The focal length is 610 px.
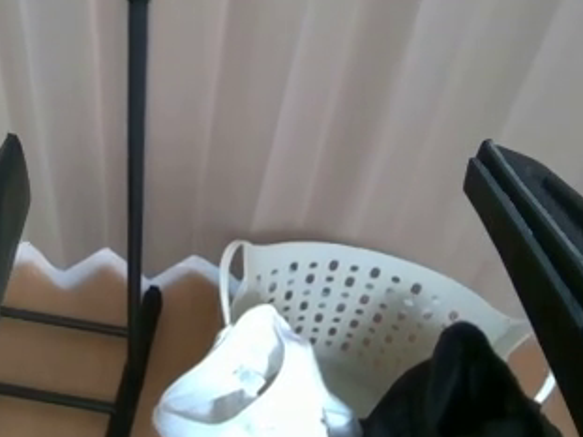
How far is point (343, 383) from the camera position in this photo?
1.199 metres

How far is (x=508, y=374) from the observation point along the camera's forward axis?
2.602 feet

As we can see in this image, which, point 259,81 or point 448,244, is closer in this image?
point 259,81

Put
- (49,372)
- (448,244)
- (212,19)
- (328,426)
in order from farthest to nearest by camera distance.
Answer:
(448,244), (49,372), (212,19), (328,426)

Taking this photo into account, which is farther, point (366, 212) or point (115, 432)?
point (366, 212)

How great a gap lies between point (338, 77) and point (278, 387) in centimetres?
52.0

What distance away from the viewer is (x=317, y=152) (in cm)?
113.8

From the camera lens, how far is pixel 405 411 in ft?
2.581

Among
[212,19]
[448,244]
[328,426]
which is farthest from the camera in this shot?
[448,244]

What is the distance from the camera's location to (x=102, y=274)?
131.8 centimetres

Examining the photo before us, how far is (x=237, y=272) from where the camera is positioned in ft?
3.341

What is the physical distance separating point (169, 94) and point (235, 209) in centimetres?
29.5

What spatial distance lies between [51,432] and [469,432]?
2.258ft

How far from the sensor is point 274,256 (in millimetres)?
998

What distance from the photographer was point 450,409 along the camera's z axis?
818mm

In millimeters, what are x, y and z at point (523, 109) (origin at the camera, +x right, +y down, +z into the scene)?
(376, -180, 1056)

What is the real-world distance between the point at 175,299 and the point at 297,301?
345 millimetres

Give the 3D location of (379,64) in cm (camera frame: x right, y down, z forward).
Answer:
(13.8, -24.7, 99.5)

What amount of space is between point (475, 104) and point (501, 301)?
0.541 metres

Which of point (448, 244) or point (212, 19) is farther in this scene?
point (448, 244)

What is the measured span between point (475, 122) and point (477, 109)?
2.7 centimetres

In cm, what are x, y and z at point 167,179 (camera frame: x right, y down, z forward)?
(-23.9, -7.6, 115.9)

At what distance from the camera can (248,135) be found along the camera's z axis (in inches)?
43.28
